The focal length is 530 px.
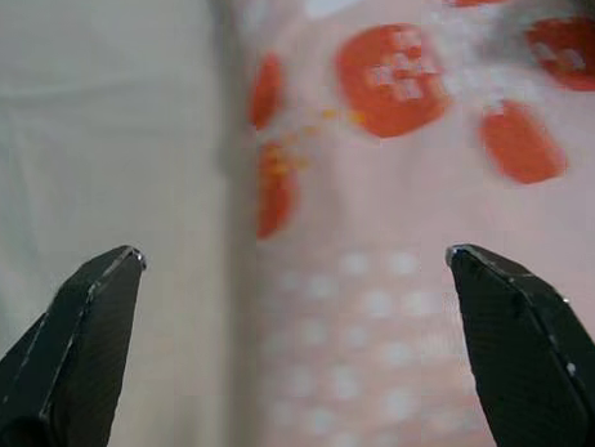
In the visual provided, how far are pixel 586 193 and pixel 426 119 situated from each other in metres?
0.093

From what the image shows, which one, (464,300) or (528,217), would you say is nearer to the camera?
(464,300)

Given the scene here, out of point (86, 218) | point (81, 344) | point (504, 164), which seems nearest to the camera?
point (81, 344)

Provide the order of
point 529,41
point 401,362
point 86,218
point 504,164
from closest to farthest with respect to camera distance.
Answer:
1. point 401,362
2. point 504,164
3. point 529,41
4. point 86,218

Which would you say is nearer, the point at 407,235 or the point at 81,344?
the point at 81,344

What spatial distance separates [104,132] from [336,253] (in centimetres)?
36.8

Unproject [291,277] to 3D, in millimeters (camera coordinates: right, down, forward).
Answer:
(-4, 32, 308)

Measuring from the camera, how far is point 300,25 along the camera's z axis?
0.384m

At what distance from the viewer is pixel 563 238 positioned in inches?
10.82

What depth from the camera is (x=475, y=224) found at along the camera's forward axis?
28.1 centimetres

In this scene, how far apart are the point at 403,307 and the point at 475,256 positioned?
170mm

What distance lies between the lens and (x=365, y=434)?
264 millimetres

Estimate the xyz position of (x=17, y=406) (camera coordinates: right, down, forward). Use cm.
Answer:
(-3.5, 2.3, 6.4)

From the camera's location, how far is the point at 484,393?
99 mm

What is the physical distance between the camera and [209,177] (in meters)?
0.503

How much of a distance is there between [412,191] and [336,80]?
3.87 inches

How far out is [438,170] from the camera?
297 mm

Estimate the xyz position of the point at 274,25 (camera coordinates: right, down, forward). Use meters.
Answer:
(-0.017, -0.153, 0.400)

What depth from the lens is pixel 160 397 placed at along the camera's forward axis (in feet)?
1.314

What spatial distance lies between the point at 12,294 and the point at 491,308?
481mm

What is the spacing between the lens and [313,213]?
12.26 inches

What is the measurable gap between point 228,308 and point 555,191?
0.256 metres

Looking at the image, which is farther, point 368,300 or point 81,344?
point 368,300
